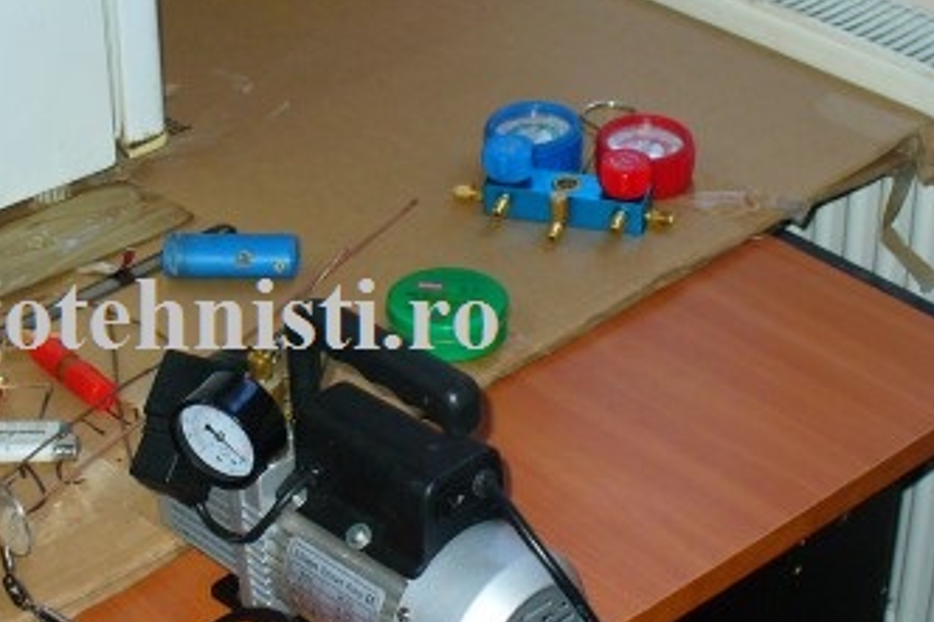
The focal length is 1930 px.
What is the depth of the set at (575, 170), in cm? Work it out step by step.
Opposite edges: (458, 186), (685, 195)
Physical span parallel to the image plane ~ 17.6 cm
Span in pixels = sqrt((685 - 458)**2 + (195 - 186)**2) = 227 px
Distance from the camera = focal length * physical span / span in pixels = 1930 * 17.6 / 227 = 149.6 cm
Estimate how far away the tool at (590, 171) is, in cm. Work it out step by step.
Opposite edges: (456, 187), (688, 193)
Physical span parallel to the image plane ~ 17.9 cm
Span in pixels = sqrt((688 - 456)**2 + (193 - 187)**2) = 232 px
Distance from the camera = focal length * physical span / span in pixels = 1930 * 17.9 / 232 = 148.9 cm
